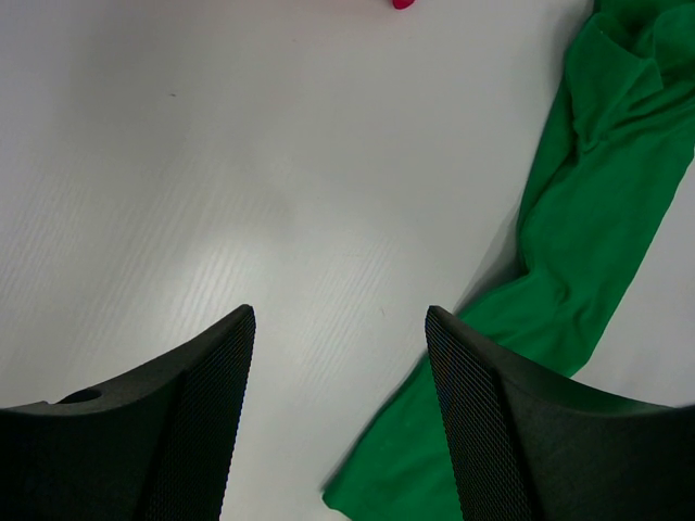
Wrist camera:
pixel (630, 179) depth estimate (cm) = 36.6
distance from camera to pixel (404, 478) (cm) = 37.9
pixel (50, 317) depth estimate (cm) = 26.7
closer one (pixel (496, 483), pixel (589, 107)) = pixel (496, 483)
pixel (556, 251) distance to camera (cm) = 36.3
